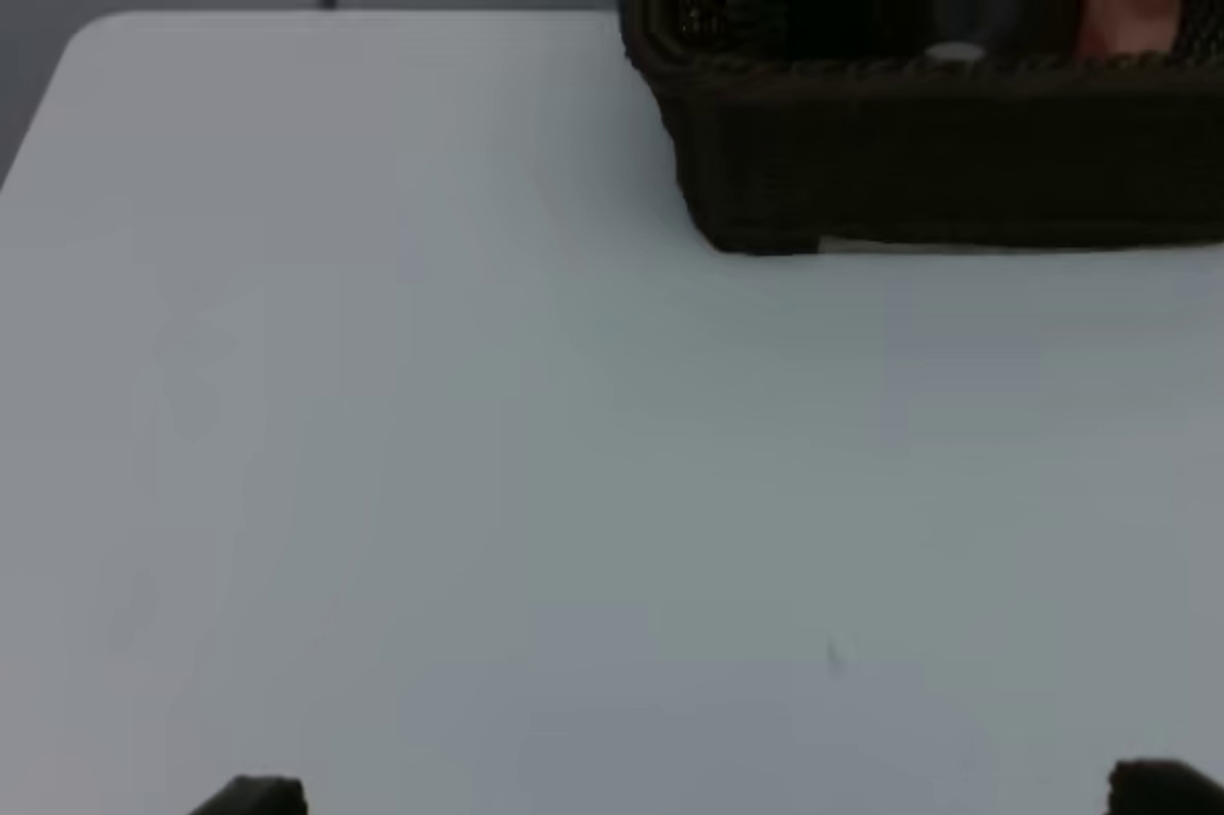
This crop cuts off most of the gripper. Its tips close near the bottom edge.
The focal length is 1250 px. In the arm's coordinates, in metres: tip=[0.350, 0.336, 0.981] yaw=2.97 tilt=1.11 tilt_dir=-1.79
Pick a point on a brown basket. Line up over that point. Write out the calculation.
Brown basket: at (971, 174)
Going straight down, the gripper lands: below the image
Gap right in the image ~ 0.134 m
Gap up in the image ~ 0.359 m
Image right, in the arm's axes = (cos(yaw), sin(yaw)) = (cos(2.97), sin(2.97)) = (-0.985, 0.171)
Image up, in the arm's axes = (-sin(yaw), cos(yaw)) = (-0.171, -0.985)
Move = gap right * image right + gap up * image up = 0.134 * (-0.985, 0.171) + 0.359 * (-0.171, -0.985) = (-0.193, -0.331) m
Goal = tip + move = (0.350, 0.336) + (-0.193, -0.331) = (0.157, 0.005) m
Length of the move = sqrt((-0.193)**2 + (-0.331)**2) = 0.383 m
Lined up to begin with (within 0.02 m)? 0.383 >= 0.02, so no
